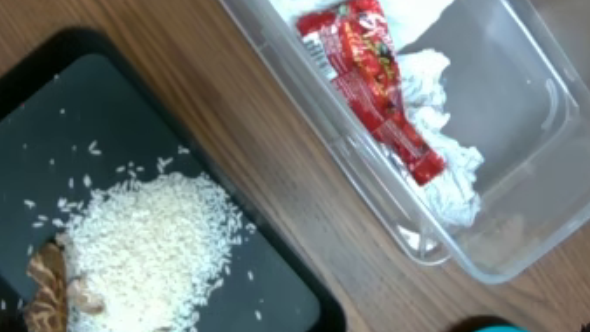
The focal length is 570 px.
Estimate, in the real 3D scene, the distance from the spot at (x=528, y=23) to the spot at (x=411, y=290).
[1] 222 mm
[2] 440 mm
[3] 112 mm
1

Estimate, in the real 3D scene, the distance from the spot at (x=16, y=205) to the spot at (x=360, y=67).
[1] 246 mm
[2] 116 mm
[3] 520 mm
1

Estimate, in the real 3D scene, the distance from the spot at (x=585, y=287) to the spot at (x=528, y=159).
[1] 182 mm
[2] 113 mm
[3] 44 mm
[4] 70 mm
2

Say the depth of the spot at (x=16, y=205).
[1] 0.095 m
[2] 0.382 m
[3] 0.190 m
2

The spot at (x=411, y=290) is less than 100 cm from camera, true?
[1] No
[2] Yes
2

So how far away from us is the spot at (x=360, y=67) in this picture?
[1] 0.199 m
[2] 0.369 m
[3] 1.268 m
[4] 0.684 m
2

